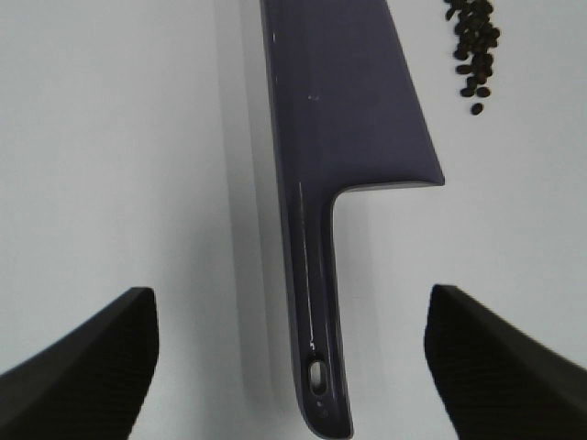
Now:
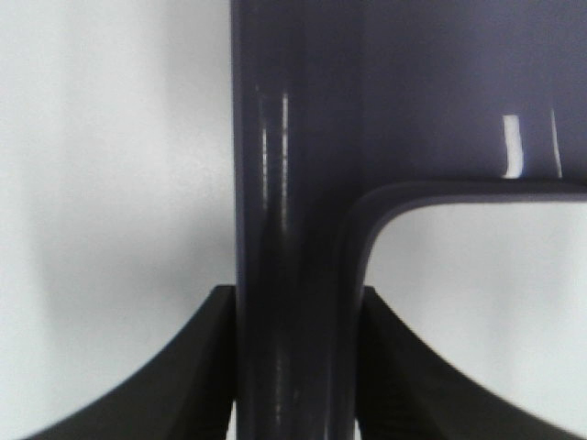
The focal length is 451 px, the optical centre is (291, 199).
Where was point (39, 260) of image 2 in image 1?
[182, 264]
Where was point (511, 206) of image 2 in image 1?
[409, 225]
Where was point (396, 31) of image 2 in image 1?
[346, 148]
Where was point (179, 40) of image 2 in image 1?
[251, 156]
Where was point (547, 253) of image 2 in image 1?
[430, 248]
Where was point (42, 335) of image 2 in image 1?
[181, 306]
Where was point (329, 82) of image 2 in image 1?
[319, 170]
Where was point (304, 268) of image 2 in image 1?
[316, 256]
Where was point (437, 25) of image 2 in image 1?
[363, 145]
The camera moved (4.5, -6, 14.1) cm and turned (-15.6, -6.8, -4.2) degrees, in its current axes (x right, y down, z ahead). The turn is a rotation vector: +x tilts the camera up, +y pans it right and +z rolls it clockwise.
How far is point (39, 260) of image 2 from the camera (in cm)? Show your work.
Same point in image 1: (182, 264)
Lens distortion: small
With the camera's turn undone = (182, 264) rotated by (15.6, 6.8, 4.2) degrees = (238, 134)
Disparity in x = 238 − 39 = 199 px
Pixels from centre = 238 − 291 = -53 px
Depth = (focal length × move right − pixels from centre × move ahead) / disparity = (451 × 4.5 − (-53) × 14.1) / 199 = (2029.5 − (-747.3)) / 199 = 2776.8 / 199 = 14.0 cm
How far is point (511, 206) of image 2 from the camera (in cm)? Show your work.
Same point in image 1: (409, 225)
Lens distortion: small
With the camera's turn undone = (409, 225) rotated by (15.6, 6.8, 4.2) degrees = (474, 110)
Disparity in y = 110 − 206 = -96 px
Pixels from centre = 110 − 199 = -89 px
Depth = (focal length × move down − pixels from centre × move ahead) / disparity = (451 × (-6) − (-89) × 14.1) / (-96) = (-2706 − (-1254.9)) / (-96) = -1451.1 / (-96) = 15.1 cm
